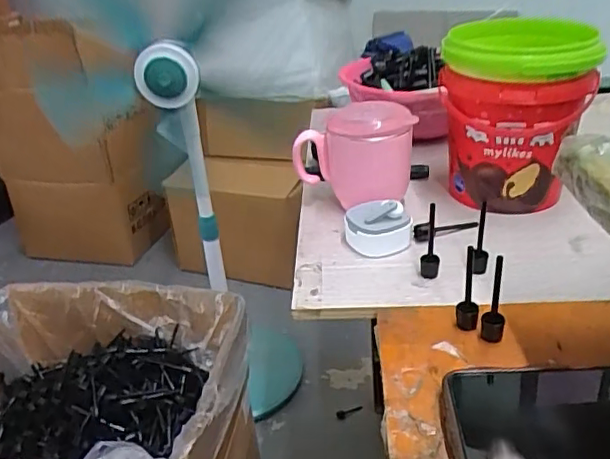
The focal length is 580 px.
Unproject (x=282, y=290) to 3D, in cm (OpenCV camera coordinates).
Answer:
(-6.6, 17.8, 168.3)

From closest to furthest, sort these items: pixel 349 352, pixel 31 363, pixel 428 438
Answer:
pixel 428 438
pixel 31 363
pixel 349 352

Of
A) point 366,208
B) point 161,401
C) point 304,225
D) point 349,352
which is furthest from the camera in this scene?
point 349,352

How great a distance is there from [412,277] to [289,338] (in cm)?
109.5

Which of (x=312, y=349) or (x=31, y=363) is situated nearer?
(x=31, y=363)

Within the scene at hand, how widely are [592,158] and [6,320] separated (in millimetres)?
986

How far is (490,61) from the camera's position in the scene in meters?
0.480

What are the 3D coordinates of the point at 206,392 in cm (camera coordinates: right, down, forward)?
(-12.4, 20.4, 72.5)

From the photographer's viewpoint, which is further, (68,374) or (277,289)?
(277,289)

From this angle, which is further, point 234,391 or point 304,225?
point 234,391

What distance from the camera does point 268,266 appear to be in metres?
1.492

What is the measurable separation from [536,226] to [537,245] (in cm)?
4.2

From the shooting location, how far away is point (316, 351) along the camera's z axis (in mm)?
1504

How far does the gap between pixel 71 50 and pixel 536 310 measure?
66.99 inches

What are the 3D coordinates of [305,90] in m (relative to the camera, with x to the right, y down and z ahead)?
(0.001, -0.418, 1.734)

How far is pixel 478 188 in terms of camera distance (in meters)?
0.545

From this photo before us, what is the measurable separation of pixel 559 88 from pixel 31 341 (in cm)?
96.0

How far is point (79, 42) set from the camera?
166.3 centimetres

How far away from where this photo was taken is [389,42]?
2.768 feet

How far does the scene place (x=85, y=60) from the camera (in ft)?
5.421

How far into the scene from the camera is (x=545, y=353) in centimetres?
36.9

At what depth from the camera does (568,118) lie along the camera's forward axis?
1.605ft

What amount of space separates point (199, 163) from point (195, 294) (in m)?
0.292
